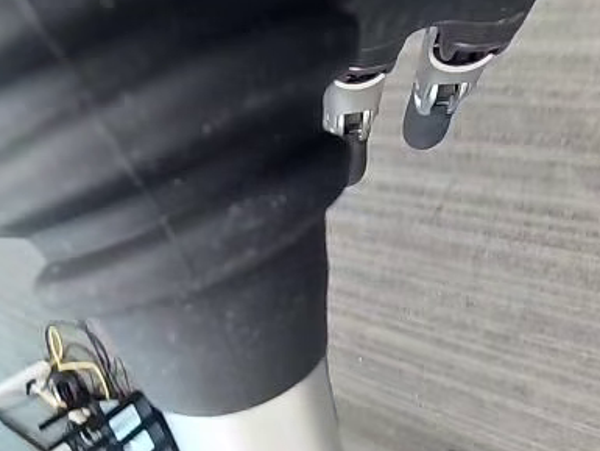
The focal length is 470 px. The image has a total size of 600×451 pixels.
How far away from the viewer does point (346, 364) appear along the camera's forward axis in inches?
30.96

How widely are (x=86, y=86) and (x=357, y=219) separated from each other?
2.212ft

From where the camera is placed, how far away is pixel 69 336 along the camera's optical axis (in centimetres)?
113.1

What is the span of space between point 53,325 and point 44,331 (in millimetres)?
55

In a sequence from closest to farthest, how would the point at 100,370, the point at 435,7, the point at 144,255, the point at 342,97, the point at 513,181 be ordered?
1. the point at 144,255
2. the point at 435,7
3. the point at 342,97
4. the point at 513,181
5. the point at 100,370

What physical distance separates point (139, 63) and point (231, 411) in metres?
0.046

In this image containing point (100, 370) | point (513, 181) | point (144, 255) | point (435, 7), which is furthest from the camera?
point (100, 370)

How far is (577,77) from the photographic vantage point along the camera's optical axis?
574 mm

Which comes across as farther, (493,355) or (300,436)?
(493,355)

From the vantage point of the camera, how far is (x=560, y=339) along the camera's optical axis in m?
0.646

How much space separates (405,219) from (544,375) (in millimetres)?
273

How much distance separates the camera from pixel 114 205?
52mm

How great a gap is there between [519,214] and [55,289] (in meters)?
0.641

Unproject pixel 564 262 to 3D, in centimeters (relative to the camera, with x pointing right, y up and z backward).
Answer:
(30.7, -4.9, -62.3)

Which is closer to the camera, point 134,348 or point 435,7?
point 134,348

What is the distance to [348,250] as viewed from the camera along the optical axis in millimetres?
731

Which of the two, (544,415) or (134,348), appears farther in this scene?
(544,415)

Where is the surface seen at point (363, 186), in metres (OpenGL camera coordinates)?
(0.085, 0.051, -0.697)

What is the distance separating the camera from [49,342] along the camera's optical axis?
117.1 cm

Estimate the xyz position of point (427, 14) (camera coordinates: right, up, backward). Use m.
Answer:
(0.021, 0.036, -0.094)

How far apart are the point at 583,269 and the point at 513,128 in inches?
7.22

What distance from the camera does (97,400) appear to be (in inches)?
45.07

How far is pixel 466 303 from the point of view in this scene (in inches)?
26.87
